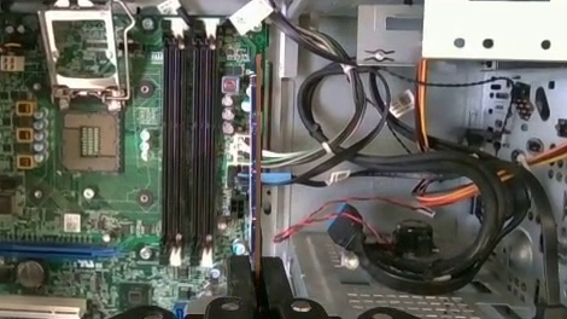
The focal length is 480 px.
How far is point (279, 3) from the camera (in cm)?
31.9
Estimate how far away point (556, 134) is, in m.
0.249
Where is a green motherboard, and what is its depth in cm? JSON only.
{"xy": [91, 192], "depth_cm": 32.9}
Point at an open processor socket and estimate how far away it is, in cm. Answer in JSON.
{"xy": [91, 132], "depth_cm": 32.7}
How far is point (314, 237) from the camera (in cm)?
32.8
